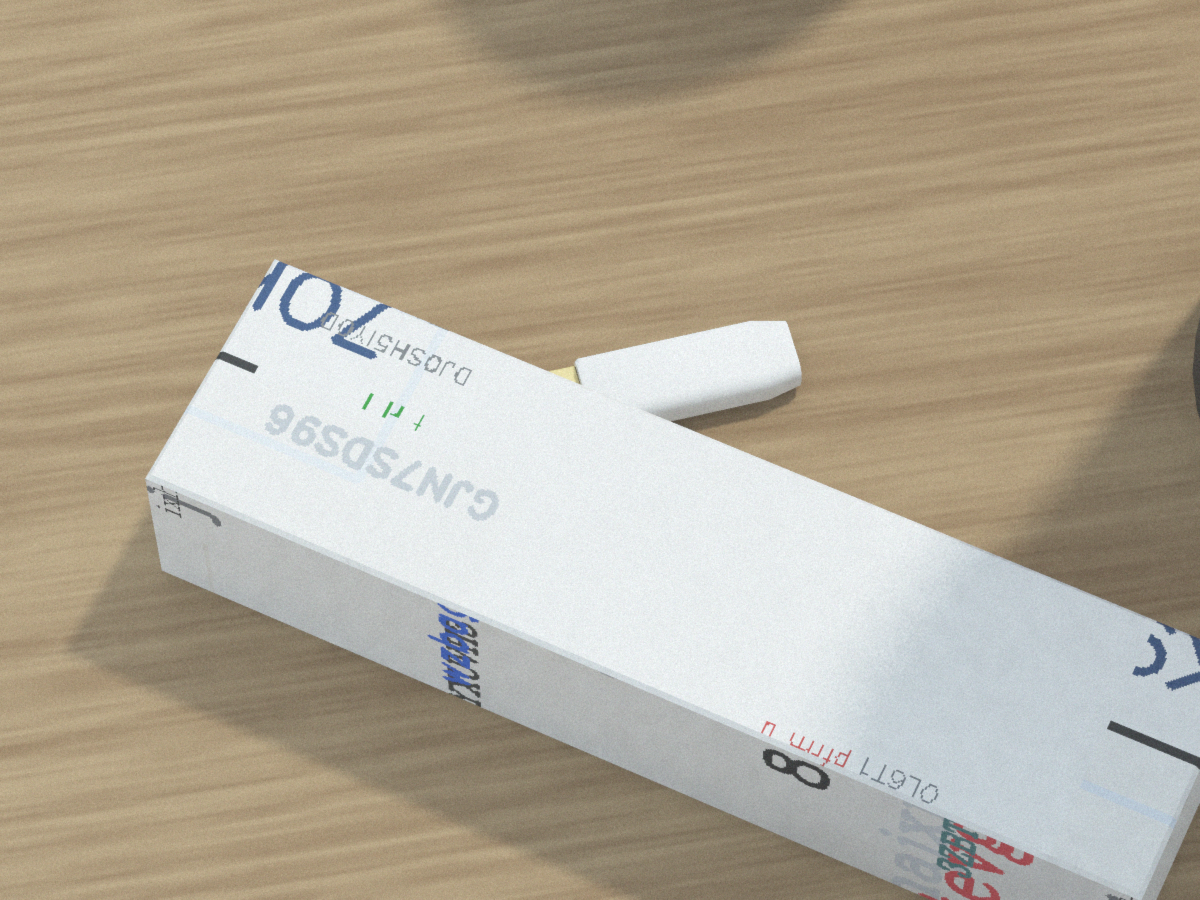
how far away is the plug @ (696, 370) from the camera in this shot
Round it. Spell it out.
=> eighty-two centimetres
Is it more than 200 centimetres from the camera to the point at (469, 135)? Reply YES or NO.
=> NO
Let me know the depth of the point at (606, 674). Round it. Spell it out.
=> seventy-six centimetres
What's the distance from my viewpoint to the point at (448, 359)? Round it. Spell it out.
=> seventy-nine centimetres
Quick one: depth of the point at (1100, 862)? Round it. Spell it out.
=> seventy-four centimetres
how far the point at (1100, 862) from the plug @ (696, 370)
Round it. Spell it out.
=> thirteen centimetres
